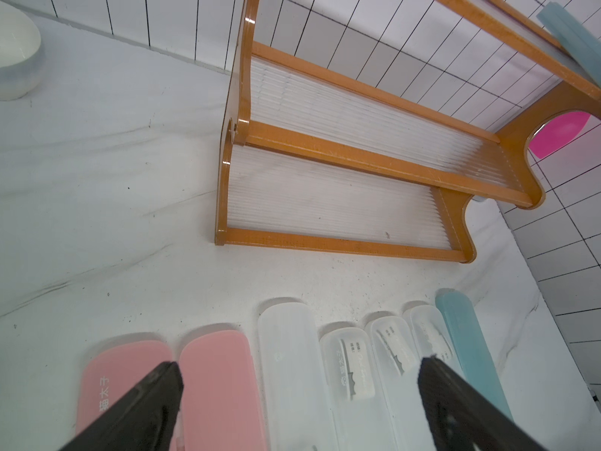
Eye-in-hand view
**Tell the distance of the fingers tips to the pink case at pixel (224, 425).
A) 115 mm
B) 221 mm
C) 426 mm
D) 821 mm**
B

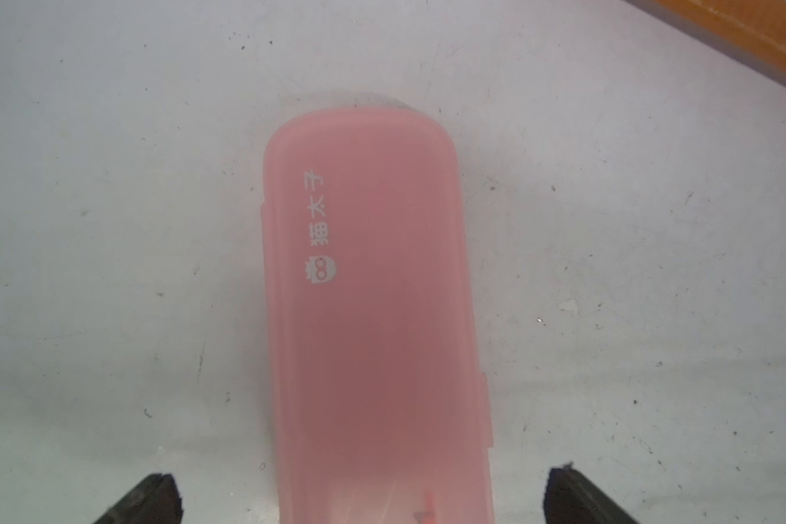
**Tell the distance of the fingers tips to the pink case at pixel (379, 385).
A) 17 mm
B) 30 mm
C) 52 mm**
C

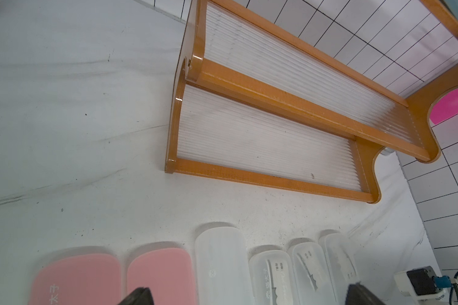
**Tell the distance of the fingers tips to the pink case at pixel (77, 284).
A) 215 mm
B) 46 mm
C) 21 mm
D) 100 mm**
A

